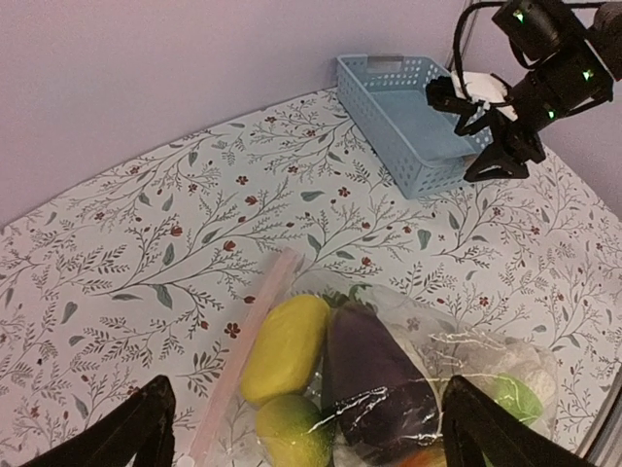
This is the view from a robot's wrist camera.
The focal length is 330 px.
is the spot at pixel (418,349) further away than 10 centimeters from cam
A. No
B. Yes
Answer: B.
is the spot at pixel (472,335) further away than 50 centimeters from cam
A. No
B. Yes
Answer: A.
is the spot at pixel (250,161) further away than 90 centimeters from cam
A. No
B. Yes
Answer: A.
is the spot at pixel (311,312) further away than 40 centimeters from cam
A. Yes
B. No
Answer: B.
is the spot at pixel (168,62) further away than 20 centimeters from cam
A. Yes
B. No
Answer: A.
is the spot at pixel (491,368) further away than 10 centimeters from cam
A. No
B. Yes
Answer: B.
